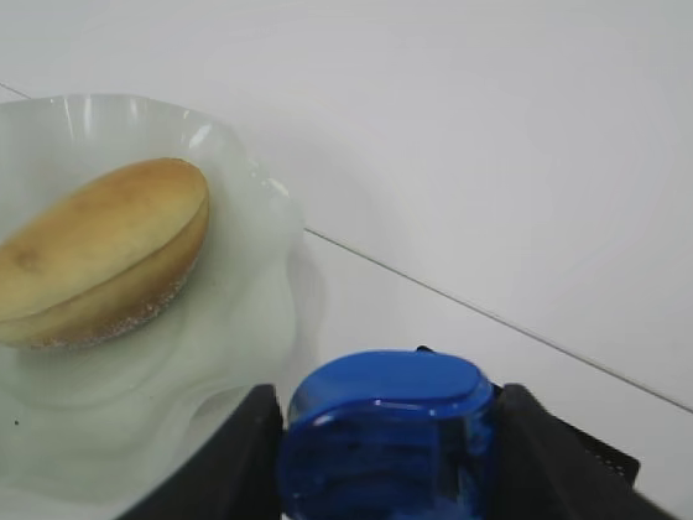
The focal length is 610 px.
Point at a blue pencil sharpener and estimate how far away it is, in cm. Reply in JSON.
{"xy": [387, 455], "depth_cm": 10.7}
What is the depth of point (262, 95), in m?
0.42
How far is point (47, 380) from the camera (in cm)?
29.1
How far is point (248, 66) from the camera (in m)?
0.43
